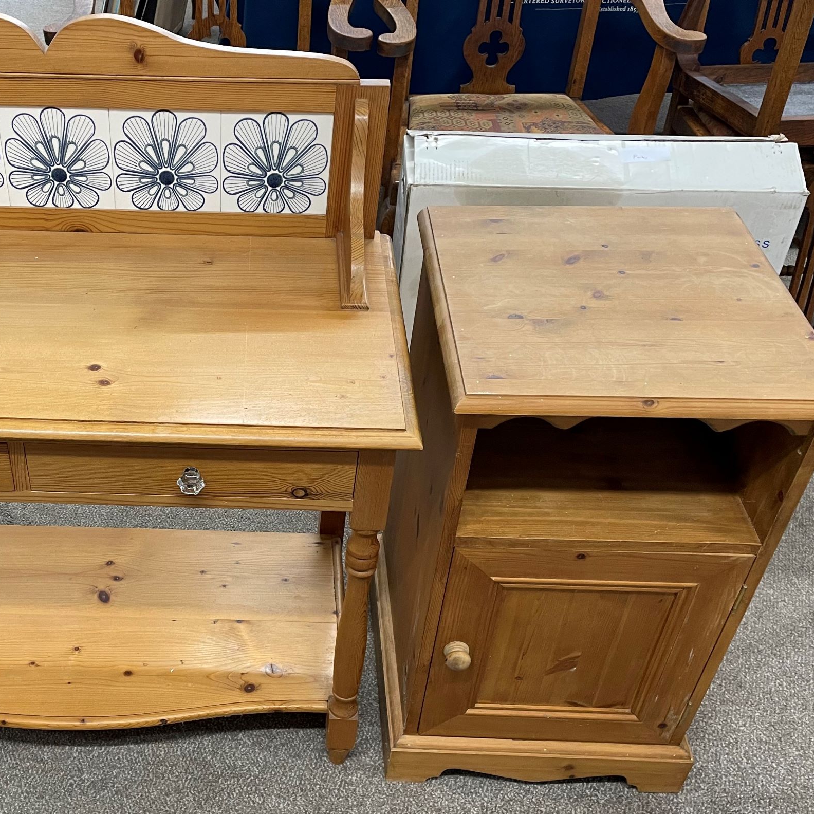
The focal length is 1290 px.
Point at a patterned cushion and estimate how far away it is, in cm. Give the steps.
Location: (501, 112)
Endpoints: (411, 109), (603, 130)
Span in the image = sqrt((603 - 411)**2 + (130 - 109)**2) = 193 px
Physical span ~ 38.2 cm
Depth = focal length * physical span / span in the image = 1290 * 38.2 / 193 = 255.3 cm
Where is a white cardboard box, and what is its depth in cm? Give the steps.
Location: (599, 182)
Endpoints: (400, 185), (801, 178)
Span in the image = sqrt((801 - 400)**2 + (185 - 178)**2) = 401 px
Physical span ~ 65.7 cm
Depth = focal length * physical span / span in the image = 1290 * 65.7 / 401 = 211.4 cm
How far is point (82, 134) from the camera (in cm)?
165.4
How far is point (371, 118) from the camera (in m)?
1.594
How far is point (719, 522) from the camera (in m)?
1.572
